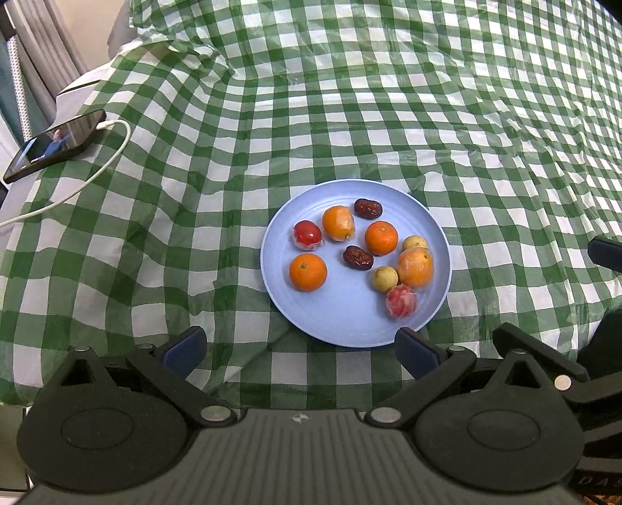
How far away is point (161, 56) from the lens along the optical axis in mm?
351

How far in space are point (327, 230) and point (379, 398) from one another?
182 mm

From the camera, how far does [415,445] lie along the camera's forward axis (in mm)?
46

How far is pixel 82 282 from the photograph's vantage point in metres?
0.185

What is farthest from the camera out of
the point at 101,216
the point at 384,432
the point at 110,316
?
the point at 101,216

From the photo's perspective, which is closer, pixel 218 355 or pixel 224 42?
pixel 218 355

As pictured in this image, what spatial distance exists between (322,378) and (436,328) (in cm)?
12.3

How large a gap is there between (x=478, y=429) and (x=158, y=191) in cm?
34.5

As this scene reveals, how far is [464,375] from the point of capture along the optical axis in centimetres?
7.6

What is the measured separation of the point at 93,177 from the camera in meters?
0.205

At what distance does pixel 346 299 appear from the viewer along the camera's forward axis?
28.6 cm

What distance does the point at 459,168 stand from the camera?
14.50 inches

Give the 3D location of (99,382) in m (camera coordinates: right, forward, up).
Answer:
(-0.058, 0.062, -0.036)

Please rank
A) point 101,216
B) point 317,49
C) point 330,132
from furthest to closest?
point 317,49, point 330,132, point 101,216

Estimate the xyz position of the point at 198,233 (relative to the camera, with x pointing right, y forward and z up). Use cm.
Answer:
(-12.3, 32.9, 3.0)

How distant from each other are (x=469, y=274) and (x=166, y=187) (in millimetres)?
370

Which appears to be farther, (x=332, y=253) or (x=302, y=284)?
(x=332, y=253)

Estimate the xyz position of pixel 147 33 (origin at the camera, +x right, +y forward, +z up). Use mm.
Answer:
(-300, 368, 434)

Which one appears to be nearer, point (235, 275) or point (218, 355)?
point (218, 355)

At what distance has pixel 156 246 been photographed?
0.285 m

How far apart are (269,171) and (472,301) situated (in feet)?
1.005

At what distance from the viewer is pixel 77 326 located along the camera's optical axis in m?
0.167

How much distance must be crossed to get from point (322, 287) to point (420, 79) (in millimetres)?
478
